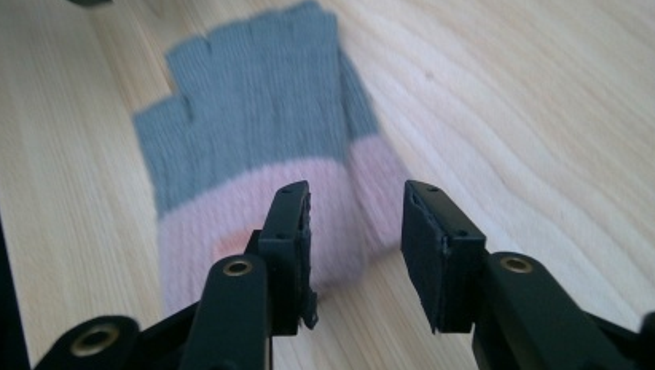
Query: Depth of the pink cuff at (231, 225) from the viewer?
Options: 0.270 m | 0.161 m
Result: 0.161 m
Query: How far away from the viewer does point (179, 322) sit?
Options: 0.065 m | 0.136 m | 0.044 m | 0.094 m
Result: 0.065 m
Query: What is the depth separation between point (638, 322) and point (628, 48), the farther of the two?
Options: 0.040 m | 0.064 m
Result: 0.040 m
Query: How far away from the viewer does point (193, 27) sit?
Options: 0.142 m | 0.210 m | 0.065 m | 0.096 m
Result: 0.210 m
